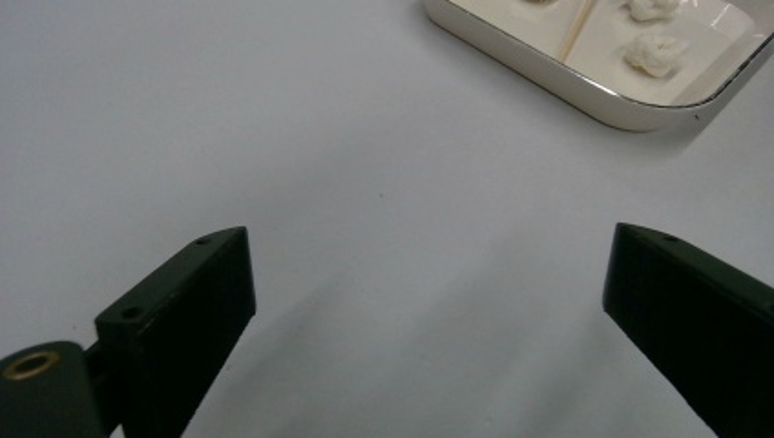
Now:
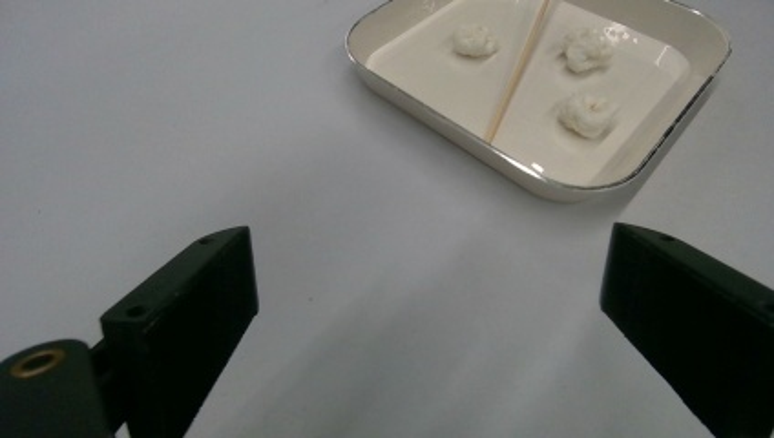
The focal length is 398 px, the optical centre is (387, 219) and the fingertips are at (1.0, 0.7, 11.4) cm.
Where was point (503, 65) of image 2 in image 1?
[567, 10]
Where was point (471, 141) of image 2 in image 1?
[545, 62]
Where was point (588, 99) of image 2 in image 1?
[657, 39]
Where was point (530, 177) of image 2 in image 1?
[606, 97]
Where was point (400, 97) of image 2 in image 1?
[472, 23]
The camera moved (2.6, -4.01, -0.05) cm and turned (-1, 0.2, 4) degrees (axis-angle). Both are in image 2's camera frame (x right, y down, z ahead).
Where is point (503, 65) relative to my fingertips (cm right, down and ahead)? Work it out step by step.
Match in image 1: (567, 10)
Lens distortion: small
Corrected for the turn = (567, 10) rotated by (1, -0.2, -4) degrees = (552, -11)
Shift in y = -11 - 65 = -76 px
Pixels from centre = -11 - 219 = -230 px
Depth = (focal length * move down - pixels from centre * move ahead) / shift = (398 * (-4.01) - (-230) * (-0.05)) / (-76) = (-1595.98 - 11.5) / (-76) = -1607.48 / (-76) = 21.2 cm
Right of the camera = (x - centre x) * depth / focal length = (503 - 387) * 21.2 / 398 = 6.2 cm
Down from the camera = (y - centre y) * depth / focal length = (65 - 219) * 21.2 / 398 = -8.2 cm
Offset = (right, down, depth) - fingertips = (6.2, -8.2, 21.2) - (1.0, 0.7, 11.4) = (5.2, -8.9, 9.8) cm
Would closing now pinch that exact spot? no
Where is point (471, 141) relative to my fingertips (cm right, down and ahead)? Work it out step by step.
Match in image 1: (545, 62)
Lens distortion: small
Corrected for the turn = (545, 62) rotated by (1, -0.2, -4) degrees = (533, 43)
Shift in y = 43 - 141 = -98 px
Pixels from centre = 43 - 219 = -176 px
Depth = (focal length * move down - pixels from centre * move ahead) / shift = (398 * (-4.01) - (-176) * (-0.05)) / (-98) = (-1595.98 - 8.8) / (-98) = -1604.78 / (-98) = 16.4 cm
Right of the camera = (x - centre x) * depth / focal length = (471 - 387) * 16.4 / 398 = 3.5 cm
Down from the camera = (y - centre y) * depth / focal length = (141 - 219) * 16.4 / 398 = -3.2 cm
Offset = (right, down, depth) - fingertips = (3.5, -3.2, 16.4) - (1.0, 0.7, 11.4) = (2.5, -3.9, 5.0) cm
Would closing now pinch that exact spot? no
